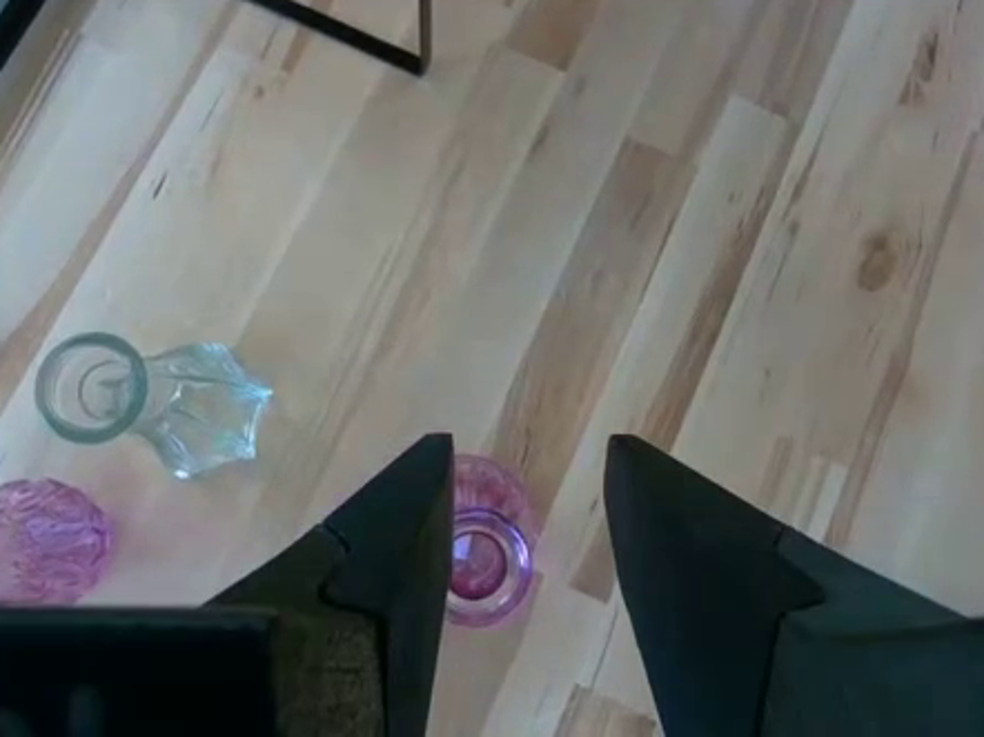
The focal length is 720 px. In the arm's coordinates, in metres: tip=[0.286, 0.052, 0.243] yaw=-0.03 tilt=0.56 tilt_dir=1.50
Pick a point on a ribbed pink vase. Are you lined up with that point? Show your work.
Ribbed pink vase: at (21, 551)
Where the gripper would land: (482, 490)
Gap right in the image ≈ -0.186 m
Gap up in the image ≈ -0.027 m
Image right, in the arm's axes = (cos(yaw), sin(yaw)) = (cos(-0.03), sin(-0.03)) = (1.000, -0.030)
Image up, in the arm's axes = (-sin(yaw), cos(yaw)) = (0.030, 1.000)
Move = gap right × image right + gap up × image up = -0.186 × (1.000, -0.030) + (-0.027) × (0.030, 1.000) = (-0.187, -0.021) m
Target = tip + move = (0.286, 0.052) + (-0.187, -0.021) = (0.099, 0.031) m
Distance to move = √((-0.187)² + (-0.021)²) = 0.188 m
Lined up (within 0.02 m)? 0.188 ≥ 0.02, so no
